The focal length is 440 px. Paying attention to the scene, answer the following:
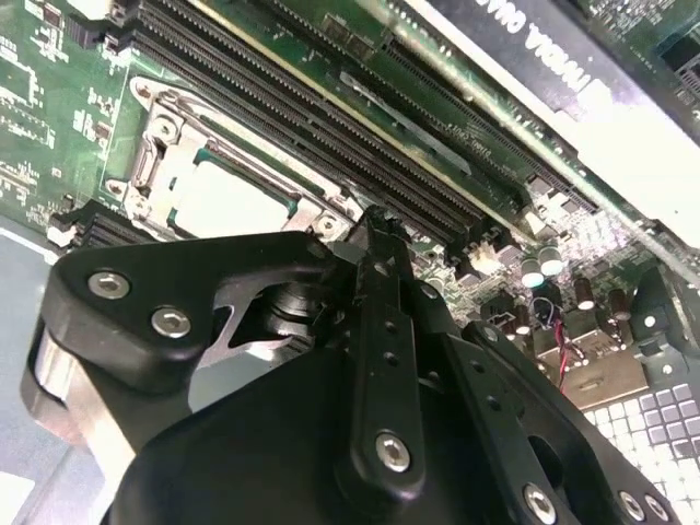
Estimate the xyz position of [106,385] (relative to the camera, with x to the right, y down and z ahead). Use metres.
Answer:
(-0.038, 0.020, 0.067)

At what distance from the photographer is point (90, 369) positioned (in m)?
0.068

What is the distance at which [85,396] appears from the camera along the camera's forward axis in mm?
68

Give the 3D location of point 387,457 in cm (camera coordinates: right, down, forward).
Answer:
(0.6, 2.8, 6.1)

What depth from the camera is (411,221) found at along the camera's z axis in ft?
0.551

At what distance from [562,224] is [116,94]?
169 millimetres

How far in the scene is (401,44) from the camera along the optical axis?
118 mm

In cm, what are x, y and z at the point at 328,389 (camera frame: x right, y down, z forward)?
(-0.3, 2.3, 7.7)

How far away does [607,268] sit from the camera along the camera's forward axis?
17.0 cm

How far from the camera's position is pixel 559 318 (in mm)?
171

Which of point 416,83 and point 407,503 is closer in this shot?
point 407,503

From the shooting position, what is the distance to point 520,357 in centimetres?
11.1

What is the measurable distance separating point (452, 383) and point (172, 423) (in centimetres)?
5.2

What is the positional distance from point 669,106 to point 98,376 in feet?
0.310

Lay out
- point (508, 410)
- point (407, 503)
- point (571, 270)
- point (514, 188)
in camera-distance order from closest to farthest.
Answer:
point (407, 503), point (508, 410), point (514, 188), point (571, 270)

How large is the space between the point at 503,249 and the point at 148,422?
0.399 feet

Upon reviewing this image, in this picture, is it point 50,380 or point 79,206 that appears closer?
point 50,380

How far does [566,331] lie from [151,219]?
18.8 cm

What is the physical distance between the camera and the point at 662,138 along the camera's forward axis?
62 mm

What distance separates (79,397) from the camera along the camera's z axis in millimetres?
70

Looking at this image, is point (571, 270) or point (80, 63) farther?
point (571, 270)

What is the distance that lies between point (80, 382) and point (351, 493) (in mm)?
46

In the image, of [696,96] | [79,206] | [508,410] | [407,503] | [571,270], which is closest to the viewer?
[407,503]
